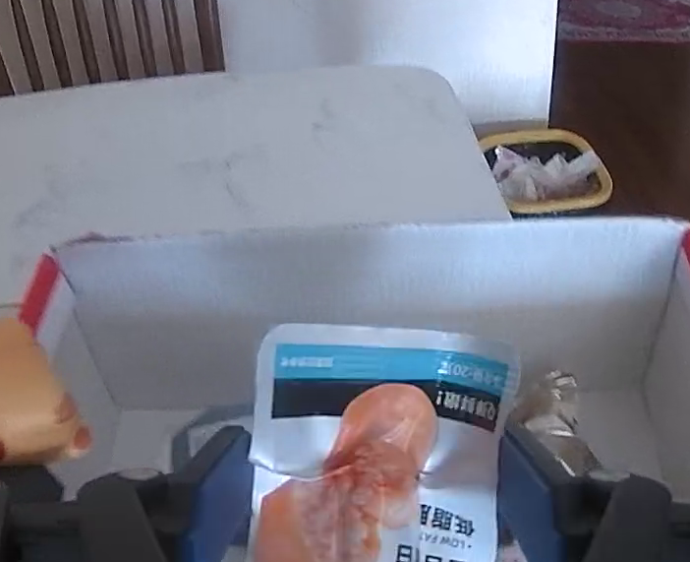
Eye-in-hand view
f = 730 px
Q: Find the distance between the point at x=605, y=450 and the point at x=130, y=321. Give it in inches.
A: 9.1 inches
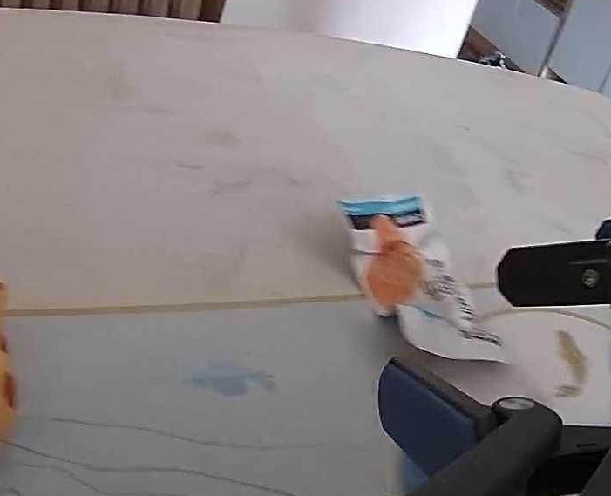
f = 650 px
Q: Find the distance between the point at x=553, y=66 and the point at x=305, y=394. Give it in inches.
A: 108.4 inches
